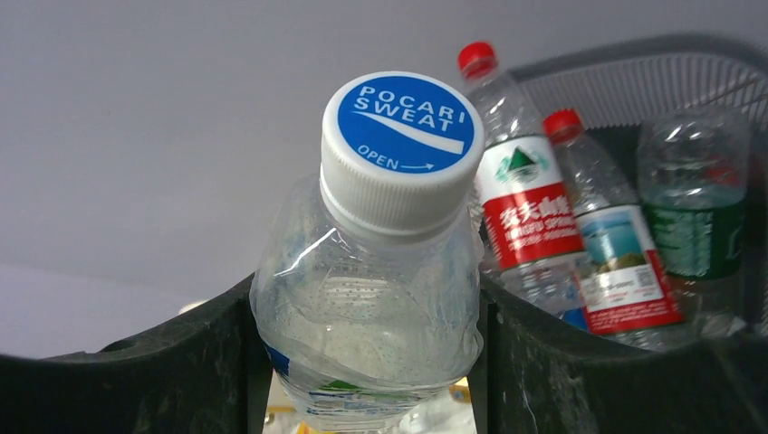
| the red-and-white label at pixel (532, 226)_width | 5.8 centimetres |
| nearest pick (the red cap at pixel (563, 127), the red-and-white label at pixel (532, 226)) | The red-and-white label |
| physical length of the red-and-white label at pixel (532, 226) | 8.7 centimetres |
